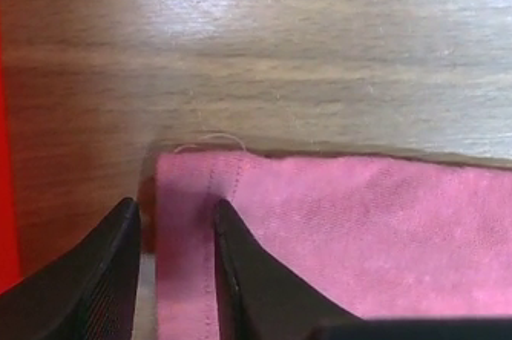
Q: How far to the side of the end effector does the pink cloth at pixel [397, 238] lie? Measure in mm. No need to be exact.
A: right: 57 mm
